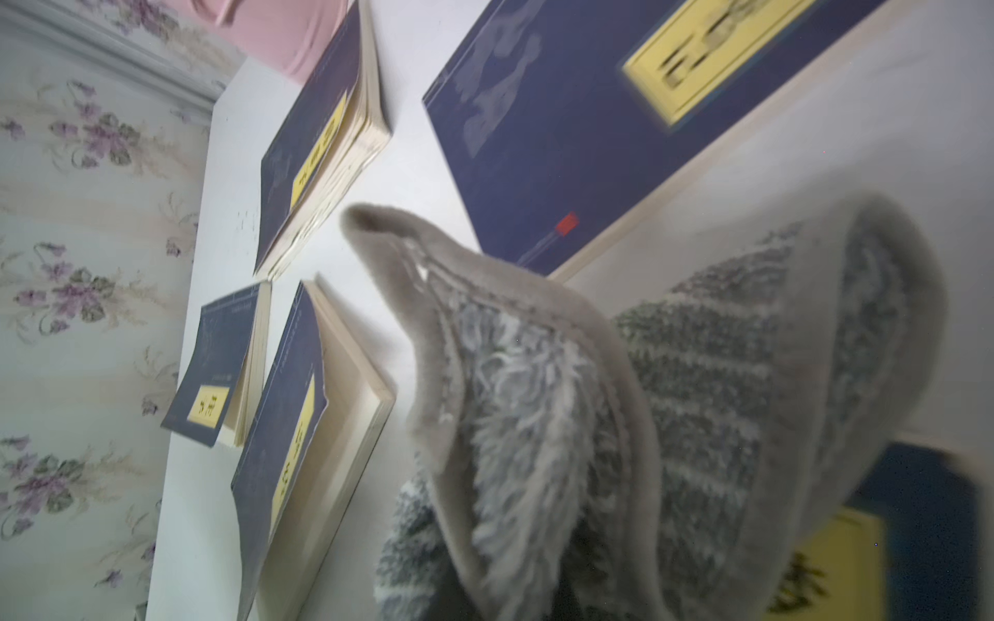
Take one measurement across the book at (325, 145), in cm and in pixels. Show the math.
Real size: about 17.7 cm
Edges: (255, 262), (377, 60)
Apparent size = sqrt((377 - 255)^2 + (262 - 60)^2) = 236 px
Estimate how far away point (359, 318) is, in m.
0.205
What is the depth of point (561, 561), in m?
0.065
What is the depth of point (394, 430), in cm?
17.4
